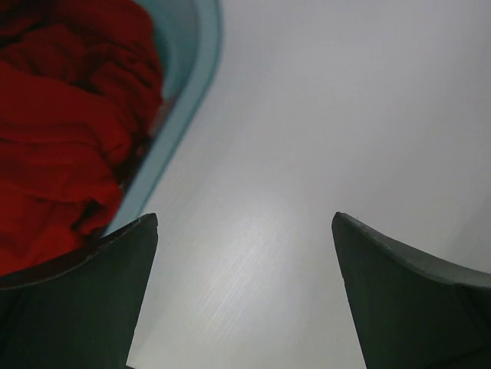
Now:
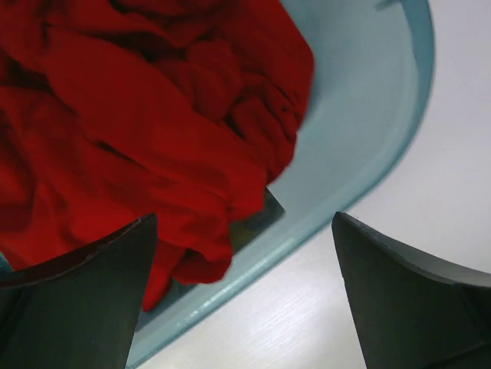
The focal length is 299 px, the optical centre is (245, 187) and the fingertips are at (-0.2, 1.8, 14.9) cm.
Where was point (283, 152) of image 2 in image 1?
[147, 98]
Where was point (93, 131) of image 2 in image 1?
out of view
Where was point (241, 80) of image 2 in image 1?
[85, 53]
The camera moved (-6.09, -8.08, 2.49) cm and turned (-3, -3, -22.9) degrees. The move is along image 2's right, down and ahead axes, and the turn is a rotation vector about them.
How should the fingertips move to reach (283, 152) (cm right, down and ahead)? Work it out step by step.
Same point in image 1: (147, 98)
Lens distortion: small
Without the rotation = (147, 98) rotated by (3, 3, 22.9) degrees = (207, 54)
Parallax in y = 54 - 152 = -98 px
Pixels from centre = 54 - 187 = -133 px
Depth = (focal length · move down - pixels from centre · move ahead) / parallax = (299 · (-8.08) - (-133) · 2.49) / (-98) = (-2415.92 - (-331.17)) / (-98) = -2084.75 / (-98) = 21.3 cm
Right of the camera = (x - centre x) · depth / focal length = (283 - 245) · 21.3 / 299 = 2.7 cm
Down from the camera = (y - centre y) · depth / focal length = (152 - 187) · 21.3 / 299 = -2.5 cm
Offset = (right, down, depth) - fingertips = (2.7, -2.5, 21.3) - (-0.2, 1.8, 14.9) = (2.9, -4.3, 6.4) cm
Between the fingers? no
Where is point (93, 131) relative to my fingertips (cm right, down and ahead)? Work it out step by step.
Same point in image 1: out of view, so can't triangulate
Depth by eye ≈ 16.7 cm
Right of the camera = (x - centre x) · depth / focal length = (93 - 245) · 16.7 / 299 = -8.5 cm
Down from the camera = (y - centre y) · depth / focal length = (131 - 187) · 16.7 / 299 = -3.1 cm
Offset = (right, down, depth) - fingertips = (-8.5, -3.1, 16.7) - (-0.2, 1.8, 14.9) = (-8.3, -4.9, 1.8) cm
Between the fingers? no
